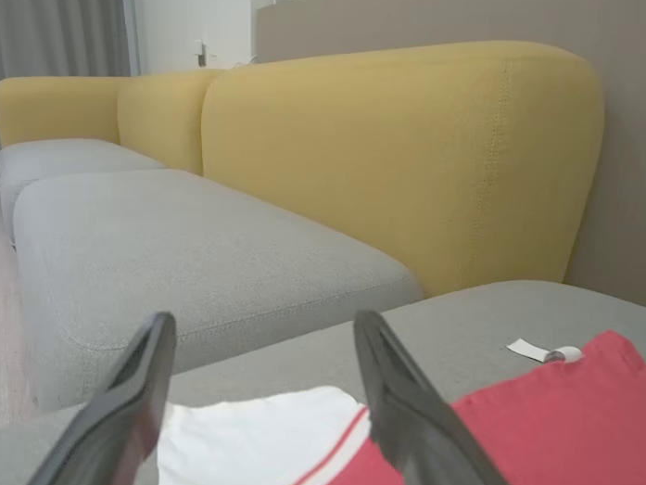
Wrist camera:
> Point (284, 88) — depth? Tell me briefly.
Approximately 1.13 m.
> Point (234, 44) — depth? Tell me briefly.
Approximately 1.91 m.
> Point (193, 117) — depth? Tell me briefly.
Approximately 1.58 m.
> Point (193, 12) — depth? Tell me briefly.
Approximately 2.19 m.
